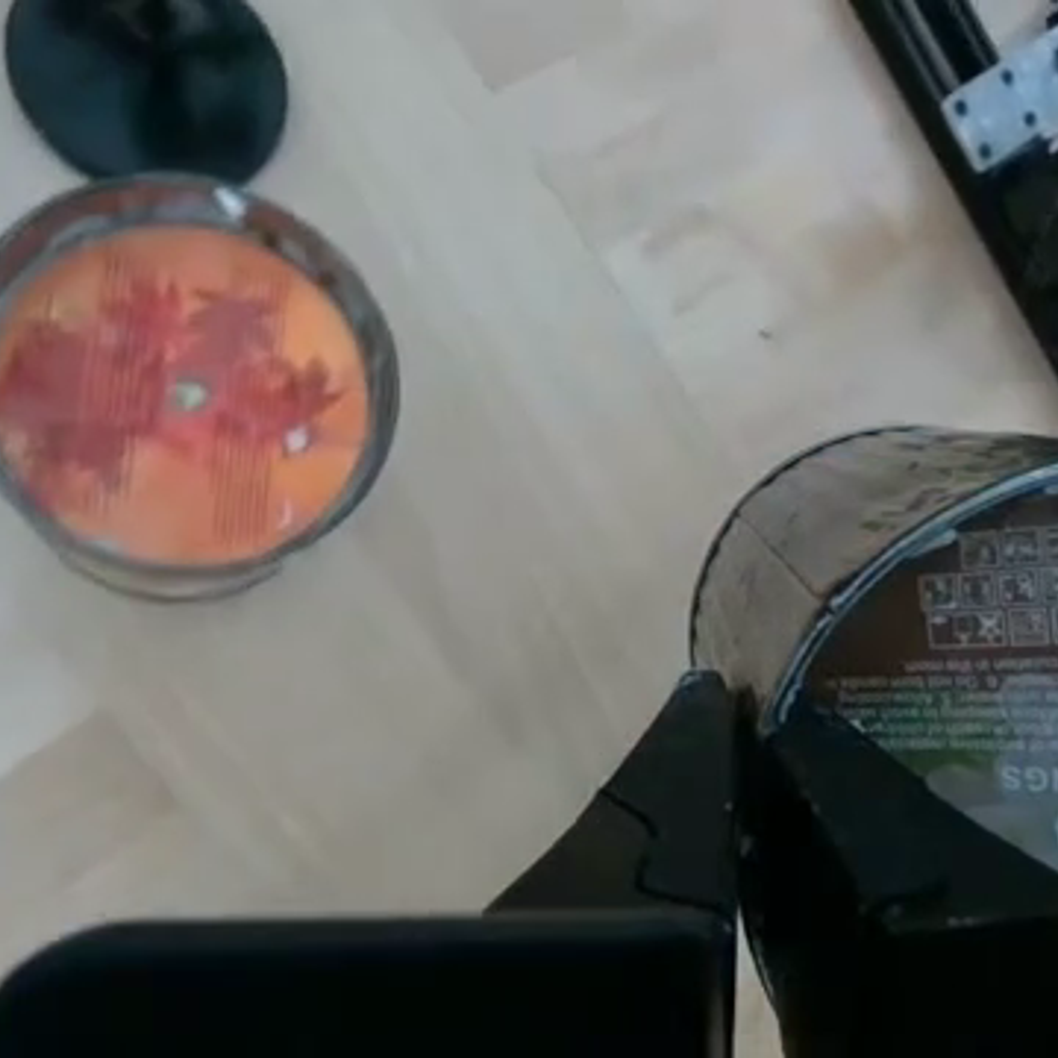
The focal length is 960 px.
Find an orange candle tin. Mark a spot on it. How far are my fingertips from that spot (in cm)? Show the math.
Where the fingertips would meet: at (718, 704), depth ≈ 11.0 cm
Orange candle tin: at (174, 383), depth ≈ 18.9 cm
Forward = object depth − fingertip depth = 18.9 − 11.0 = 7.9 cm
Right of the fingertips ≈ -10.1 cm
Down from the fingertips ≈ -5.0 cm
Straight-line distance = √(forward² + right² + down²) = √(7.9² + (-10.1)² + (-5.0)²) = 13.8 cm
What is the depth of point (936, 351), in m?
0.584
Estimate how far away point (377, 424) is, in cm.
19.9
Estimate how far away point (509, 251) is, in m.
0.298
